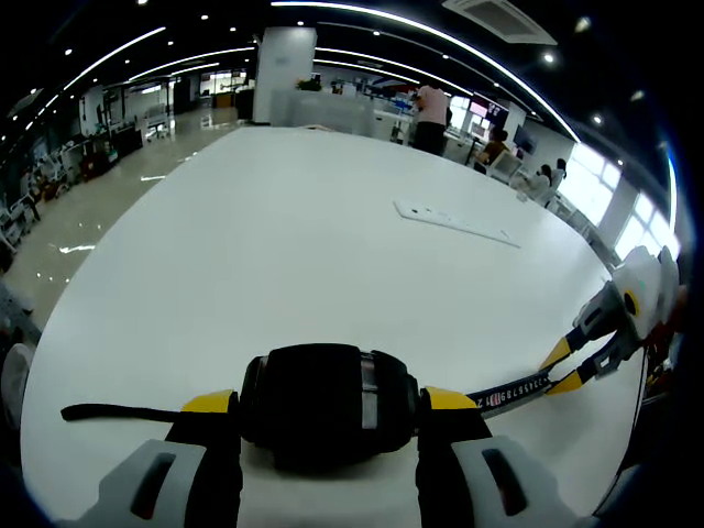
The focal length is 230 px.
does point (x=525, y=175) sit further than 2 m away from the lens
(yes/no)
Yes.
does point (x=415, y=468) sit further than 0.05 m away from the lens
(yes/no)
Yes.
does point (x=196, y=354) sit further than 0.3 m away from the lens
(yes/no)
No.
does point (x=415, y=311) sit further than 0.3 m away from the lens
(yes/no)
No.
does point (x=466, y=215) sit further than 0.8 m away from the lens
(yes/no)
No.
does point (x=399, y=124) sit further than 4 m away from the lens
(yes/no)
No.
